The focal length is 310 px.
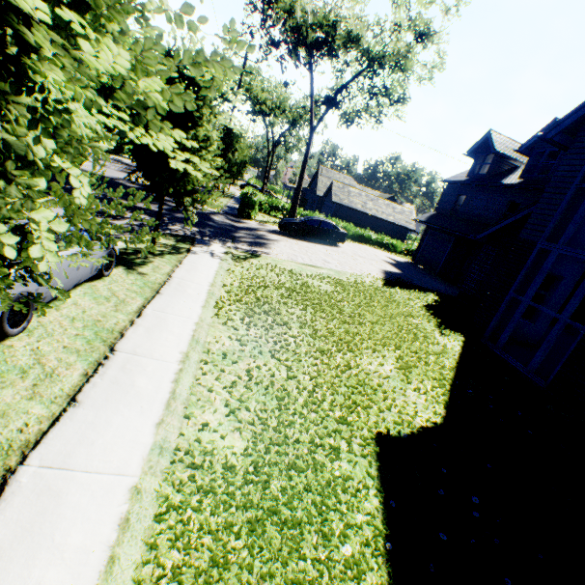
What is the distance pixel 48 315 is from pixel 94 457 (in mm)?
3331

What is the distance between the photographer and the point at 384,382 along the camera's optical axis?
718 centimetres

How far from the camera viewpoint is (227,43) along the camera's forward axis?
4.65 feet

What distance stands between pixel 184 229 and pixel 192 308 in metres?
8.42

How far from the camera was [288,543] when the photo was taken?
3.47m

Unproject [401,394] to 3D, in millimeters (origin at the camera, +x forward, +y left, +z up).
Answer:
(6828, -2403, -2248)

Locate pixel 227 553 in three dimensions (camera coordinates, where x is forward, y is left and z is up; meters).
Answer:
(3.22, 0.67, -2.69)

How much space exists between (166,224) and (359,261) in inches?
436

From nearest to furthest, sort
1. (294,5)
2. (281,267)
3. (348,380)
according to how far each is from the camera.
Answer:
(348,380) → (281,267) → (294,5)

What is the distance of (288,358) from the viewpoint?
7088 millimetres

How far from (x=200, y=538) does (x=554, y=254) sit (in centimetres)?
1080

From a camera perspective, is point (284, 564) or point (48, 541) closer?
point (48, 541)

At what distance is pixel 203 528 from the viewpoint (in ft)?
11.1

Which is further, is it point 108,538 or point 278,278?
point 278,278

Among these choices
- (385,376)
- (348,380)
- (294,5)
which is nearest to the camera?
(348,380)

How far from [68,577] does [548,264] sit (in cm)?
1170

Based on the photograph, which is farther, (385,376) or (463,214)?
(463,214)

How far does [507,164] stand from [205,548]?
26359 millimetres

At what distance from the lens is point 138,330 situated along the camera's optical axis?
6.18 metres

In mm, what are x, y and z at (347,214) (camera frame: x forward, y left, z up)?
(36615, -6511, 9276)

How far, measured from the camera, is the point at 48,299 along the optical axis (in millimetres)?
5669

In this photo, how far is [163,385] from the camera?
16.5 feet

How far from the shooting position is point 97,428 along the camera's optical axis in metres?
4.00
